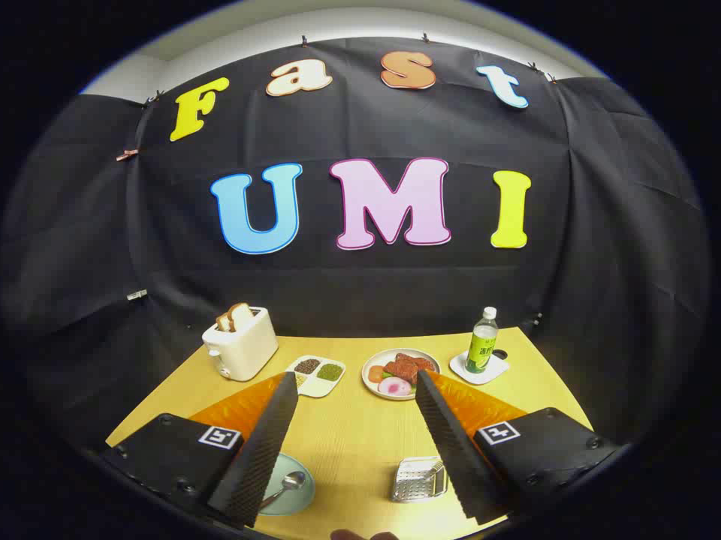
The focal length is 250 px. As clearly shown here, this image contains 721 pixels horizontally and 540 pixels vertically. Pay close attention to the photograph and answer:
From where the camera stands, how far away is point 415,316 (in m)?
0.810

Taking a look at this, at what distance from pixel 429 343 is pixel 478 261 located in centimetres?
34.4

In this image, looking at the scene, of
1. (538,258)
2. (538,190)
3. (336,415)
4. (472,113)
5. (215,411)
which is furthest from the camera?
(538,258)

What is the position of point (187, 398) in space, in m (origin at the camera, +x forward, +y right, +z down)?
(0.462, -0.481, 0.403)

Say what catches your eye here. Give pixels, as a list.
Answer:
- plate [299, 499]

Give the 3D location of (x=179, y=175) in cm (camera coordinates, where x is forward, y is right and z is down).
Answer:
(68.2, -68.6, -42.3)

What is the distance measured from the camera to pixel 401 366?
0.595 meters

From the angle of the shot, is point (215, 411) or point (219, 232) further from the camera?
point (219, 232)

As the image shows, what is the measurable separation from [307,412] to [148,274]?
0.975m

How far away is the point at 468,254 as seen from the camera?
732mm

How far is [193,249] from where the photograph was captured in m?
0.781

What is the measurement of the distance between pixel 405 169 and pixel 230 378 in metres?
0.852

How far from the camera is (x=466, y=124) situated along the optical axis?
587 millimetres

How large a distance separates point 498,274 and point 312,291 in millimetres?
635

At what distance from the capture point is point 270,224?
73.2cm

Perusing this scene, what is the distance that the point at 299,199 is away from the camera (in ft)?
2.299

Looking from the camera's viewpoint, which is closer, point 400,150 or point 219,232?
point 400,150

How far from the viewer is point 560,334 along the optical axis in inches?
27.71
